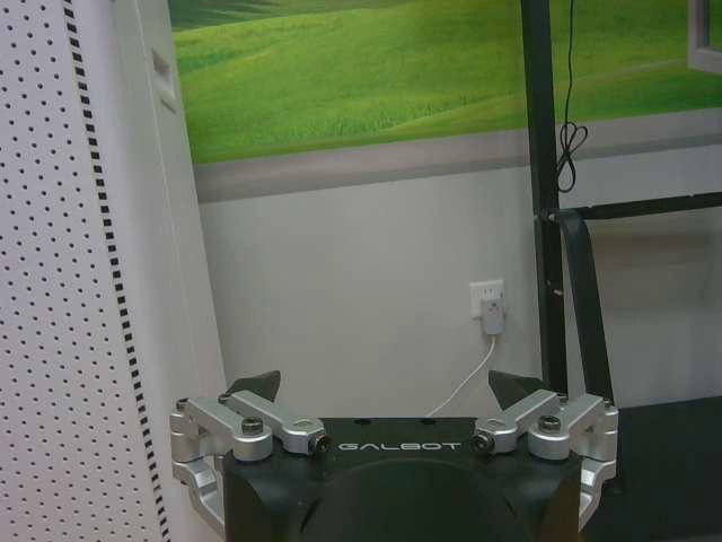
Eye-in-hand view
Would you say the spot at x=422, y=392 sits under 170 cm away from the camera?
yes
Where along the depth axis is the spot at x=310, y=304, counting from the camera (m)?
Estimated at 1.05 m.
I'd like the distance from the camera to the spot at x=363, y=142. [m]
The depth is 1.01 m.
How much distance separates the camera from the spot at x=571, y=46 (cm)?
100 cm or so.
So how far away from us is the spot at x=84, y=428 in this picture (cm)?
Estimated at 50 cm.
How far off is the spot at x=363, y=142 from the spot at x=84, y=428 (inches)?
Estimated: 30 in.
